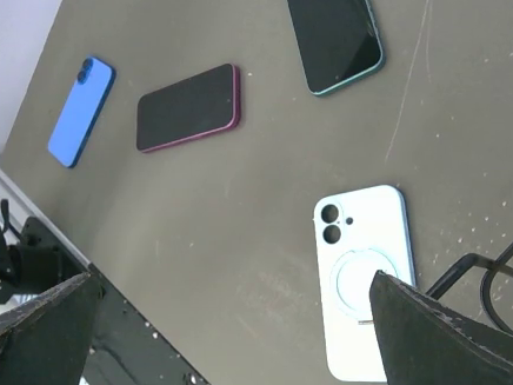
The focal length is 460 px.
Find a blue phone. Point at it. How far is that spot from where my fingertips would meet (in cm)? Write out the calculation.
Where the fingertips would meet: pixel (234, 283), depth ≈ 14.9 cm
Blue phone: pixel (81, 111), depth ≈ 62.1 cm
Forward = object depth - fingertip depth = 62.1 - 14.9 = 47.2 cm
Right of the fingertips ≈ -21.8 cm
Down from the fingertips ≈ -16.8 cm
Total distance = √(forward² + right² + down²) = √(47.2² + (-21.8)² + (-16.8)²) = 54.6 cm
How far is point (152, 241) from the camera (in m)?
0.522
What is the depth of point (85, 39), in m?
0.648
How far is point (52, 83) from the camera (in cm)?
68.4
